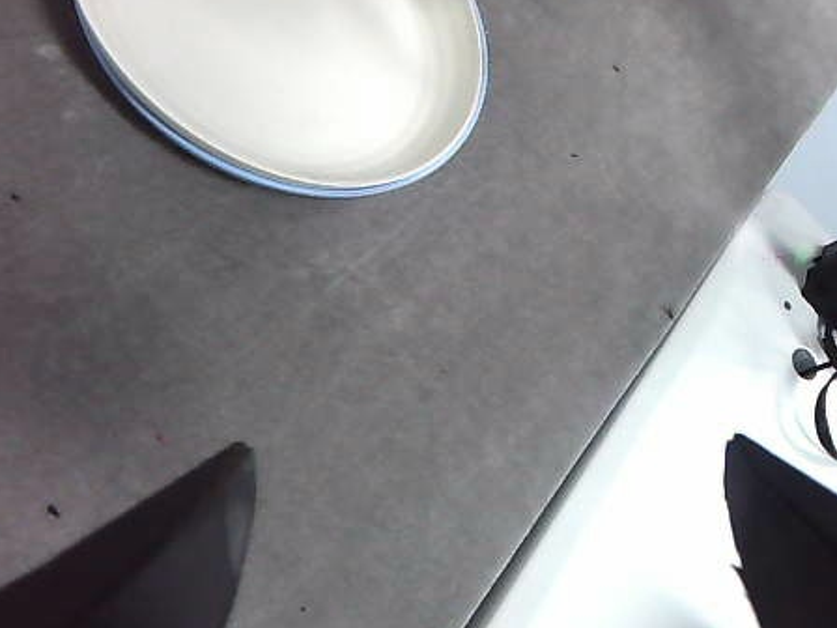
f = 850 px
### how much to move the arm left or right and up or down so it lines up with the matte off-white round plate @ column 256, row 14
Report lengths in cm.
left by 11.6, up by 3.8

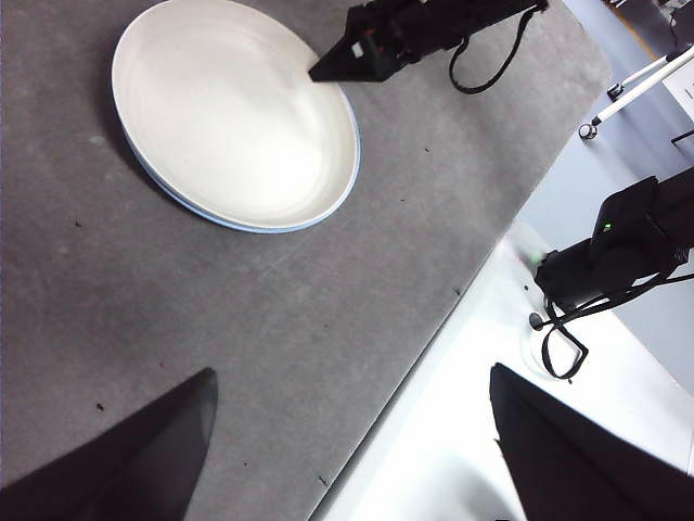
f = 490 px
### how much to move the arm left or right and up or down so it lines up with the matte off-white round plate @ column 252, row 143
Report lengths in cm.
left by 9.0, up by 1.7

